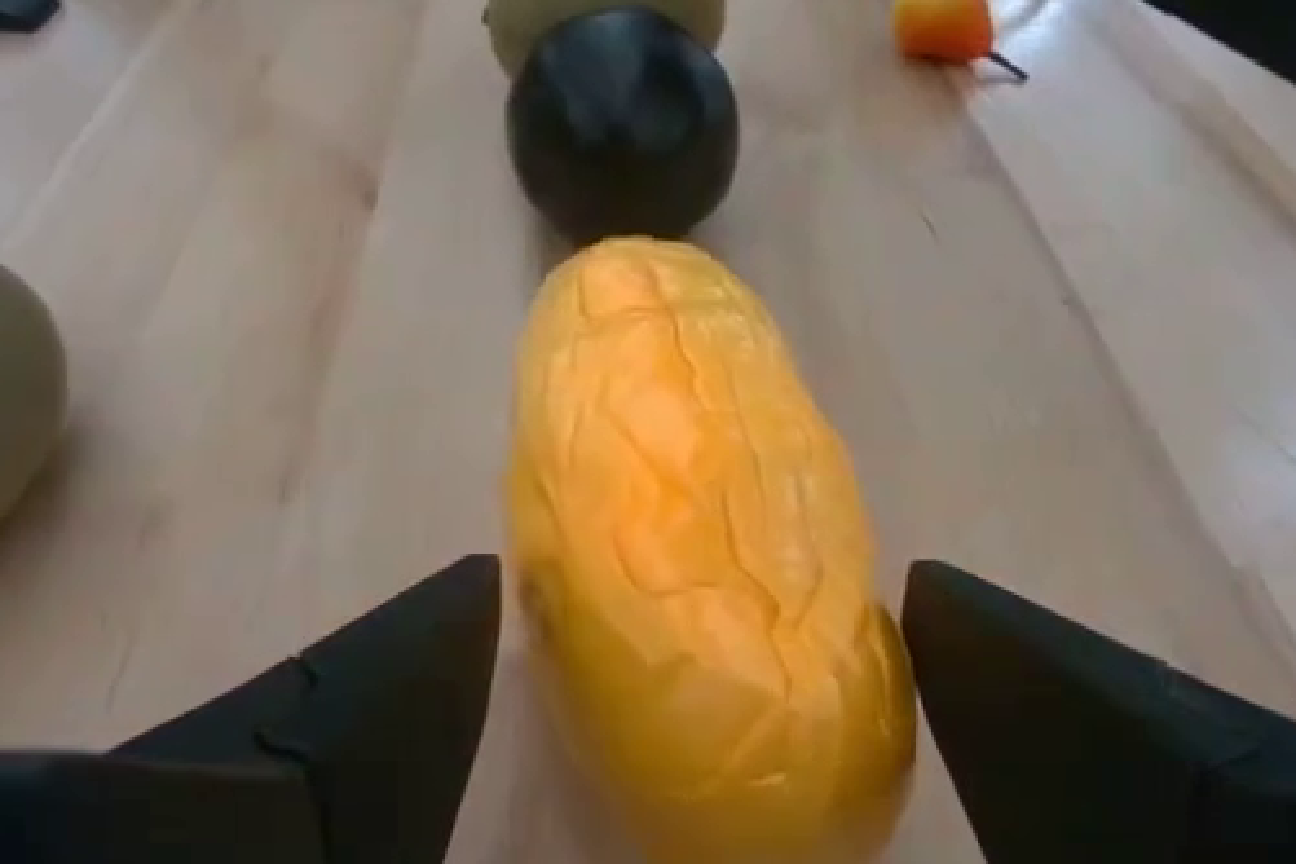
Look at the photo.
is the elongated yellow-orange fruit at 699,570 thinner than 0.06 meters across
Reply YES or NO.
YES

How far does the blackish round fruit at 624,125 lie from the point of view of this shot in metres? Reply in plain English.
The blackish round fruit at 624,125 is at a depth of 0.190 meters.

